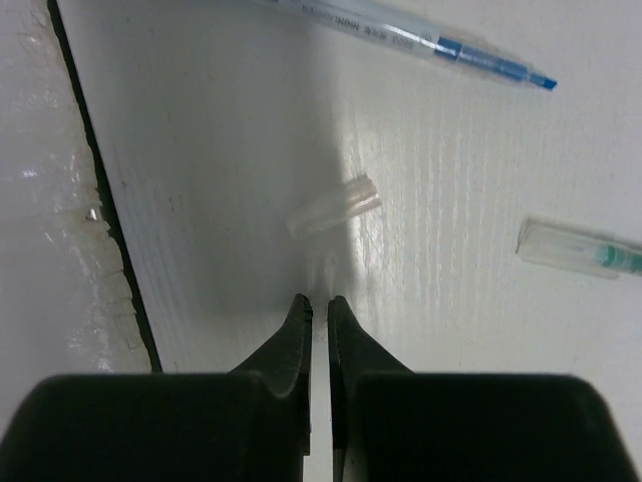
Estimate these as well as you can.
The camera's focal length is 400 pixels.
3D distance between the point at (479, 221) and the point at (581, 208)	4.0 cm
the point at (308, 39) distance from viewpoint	12.0 cm
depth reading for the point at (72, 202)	12.8 cm
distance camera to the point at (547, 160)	14.1 cm
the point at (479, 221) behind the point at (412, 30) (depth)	2.7 cm
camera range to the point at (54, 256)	13.3 cm
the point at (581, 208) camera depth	14.8 cm
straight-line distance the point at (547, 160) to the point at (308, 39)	9.3 cm
